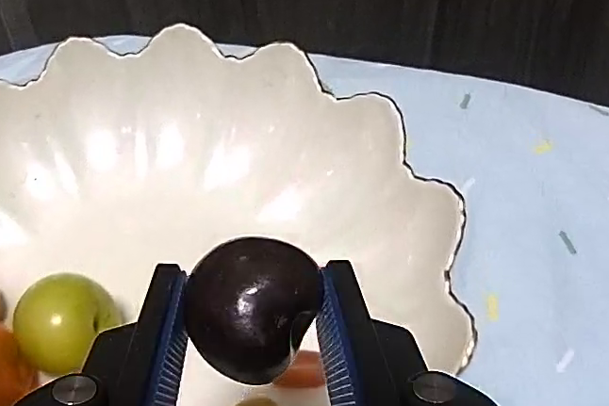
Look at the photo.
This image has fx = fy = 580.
**Question:** Turn this picture upside down. Is the green fruit at column 61, row 313 then on the left or right of the dark plum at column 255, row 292? Return JSON.
**Answer:** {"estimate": "right"}

**Question:** From the camera's view, the space between the dark plum and the green fruit at column 61, row 313 lies on which side of the dark plum, right or left? Return JSON.
**Answer:** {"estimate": "left"}

**Question:** Is the pixel column number of the light blue cloth at column 580, row 275 higher than that of the image's centre column? Return JSON.
**Answer:** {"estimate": "yes"}

**Question:** If depth is the z coordinate along the optical axis, pointing away from the lens, is the depth of the dark plum higher than that of the green fruit at column 61, row 313? Return JSON.
**Answer:** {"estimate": "no"}

**Question:** By the rule that equal-sized things look smaller with distance, which of two equal-sized objects at these positions would seem largest, the dark plum or the green fruit at column 61, row 313? Return JSON.
**Answer:** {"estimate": "the dark plum"}

